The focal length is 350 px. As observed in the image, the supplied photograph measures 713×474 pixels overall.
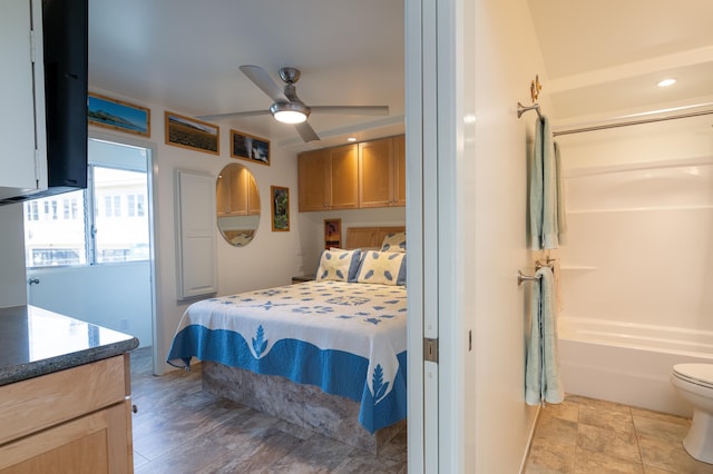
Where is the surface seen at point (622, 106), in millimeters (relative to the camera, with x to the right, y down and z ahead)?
(2243, -1105, 2914)

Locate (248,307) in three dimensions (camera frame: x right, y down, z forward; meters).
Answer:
(-0.78, 0.51, 2.51)

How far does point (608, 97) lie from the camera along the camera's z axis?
2.73 meters

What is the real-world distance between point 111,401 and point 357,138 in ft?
11.7

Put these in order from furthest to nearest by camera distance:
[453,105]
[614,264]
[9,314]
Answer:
[614,264] > [9,314] > [453,105]

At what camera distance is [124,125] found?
9.51 feet

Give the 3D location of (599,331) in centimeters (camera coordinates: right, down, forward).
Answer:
(215, 83, 305)

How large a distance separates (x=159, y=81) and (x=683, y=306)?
4487mm

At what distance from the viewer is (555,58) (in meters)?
2.35

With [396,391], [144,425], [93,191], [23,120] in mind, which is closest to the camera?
[23,120]

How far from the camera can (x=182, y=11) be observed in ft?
6.01

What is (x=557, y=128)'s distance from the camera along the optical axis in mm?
2920

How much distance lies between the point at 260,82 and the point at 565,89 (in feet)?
7.32

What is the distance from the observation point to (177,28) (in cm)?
198

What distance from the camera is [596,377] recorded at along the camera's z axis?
2.52 metres

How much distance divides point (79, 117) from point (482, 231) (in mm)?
1355

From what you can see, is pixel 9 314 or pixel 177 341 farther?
pixel 177 341

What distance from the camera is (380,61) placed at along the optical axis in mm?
2410

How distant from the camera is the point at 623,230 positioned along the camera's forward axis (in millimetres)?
2986

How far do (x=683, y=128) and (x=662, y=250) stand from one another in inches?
39.0

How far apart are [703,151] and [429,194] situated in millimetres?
3157

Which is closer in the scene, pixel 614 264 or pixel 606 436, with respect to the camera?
pixel 606 436

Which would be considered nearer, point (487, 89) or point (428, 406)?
point (428, 406)
